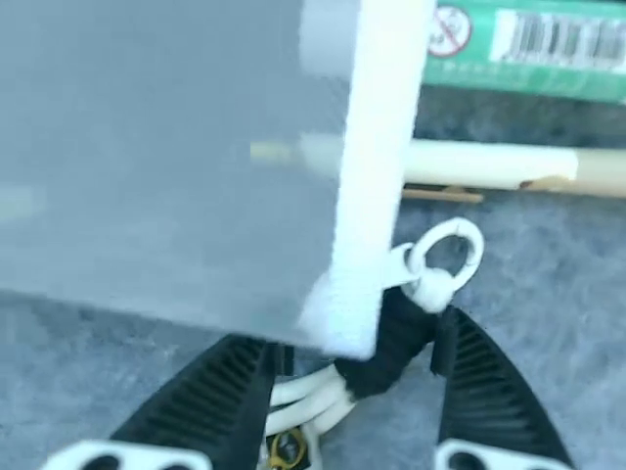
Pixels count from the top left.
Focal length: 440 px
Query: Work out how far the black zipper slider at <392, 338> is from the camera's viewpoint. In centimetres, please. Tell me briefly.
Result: Roughly 11.4 cm from the viewpoint.
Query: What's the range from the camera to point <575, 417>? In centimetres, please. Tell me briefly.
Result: 13.0 cm from the camera.
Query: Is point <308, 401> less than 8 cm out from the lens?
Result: no
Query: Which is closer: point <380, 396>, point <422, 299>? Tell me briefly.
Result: Should be point <422, 299>.
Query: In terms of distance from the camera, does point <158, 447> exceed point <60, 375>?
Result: no
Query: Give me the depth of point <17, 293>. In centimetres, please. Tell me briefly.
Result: It's roughly 14.0 cm from the lens.
